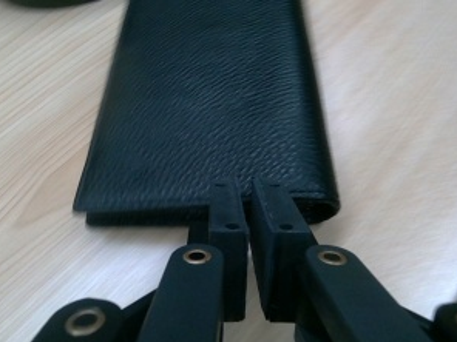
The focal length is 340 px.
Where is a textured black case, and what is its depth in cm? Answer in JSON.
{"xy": [210, 117], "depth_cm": 13.1}
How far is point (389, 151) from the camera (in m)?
0.13
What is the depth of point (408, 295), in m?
0.11
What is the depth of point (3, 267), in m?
0.13
